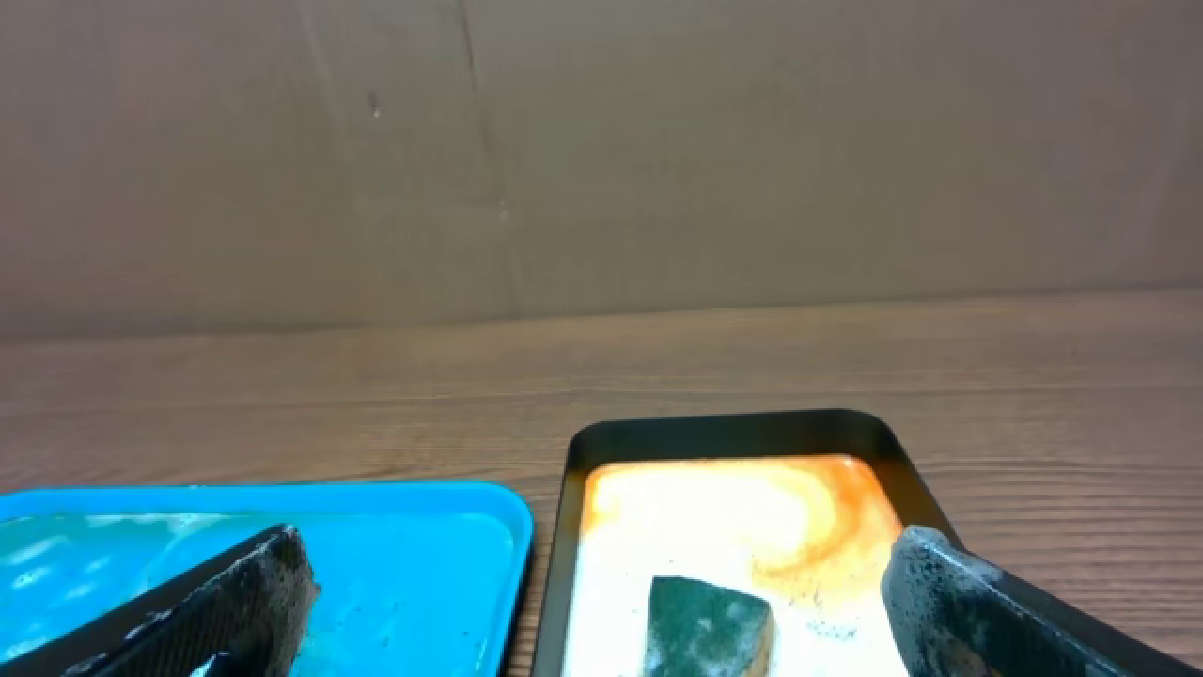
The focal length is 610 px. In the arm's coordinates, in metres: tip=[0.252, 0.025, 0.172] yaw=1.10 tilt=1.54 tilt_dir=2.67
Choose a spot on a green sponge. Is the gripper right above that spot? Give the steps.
Green sponge: pixel (707, 621)
Going straight down, the gripper lands: below the picture
Offset right in the picture ≈ 0.031 m
Offset up in the picture ≈ 0.108 m
Picture right, in the arm's axes = (cos(yaw), sin(yaw)) = (cos(1.10), sin(1.10)) = (0.454, 0.891)
Picture up, in the arm's axes = (-sin(yaw), cos(yaw)) = (-0.891, 0.454)
Move = offset right * picture right + offset up * picture up = 0.031 * (0.454, 0.891) + 0.108 * (-0.891, 0.454) = (-0.082, 0.077) m
Target = tip + move = (0.252, 0.025) + (-0.082, 0.077) = (0.170, 0.102) m
Distance to move = sqrt((-0.082)^2 + 0.077^2) = 0.112 m
Lined up (within 0.02 m)? 0.112 >= 0.02, so no
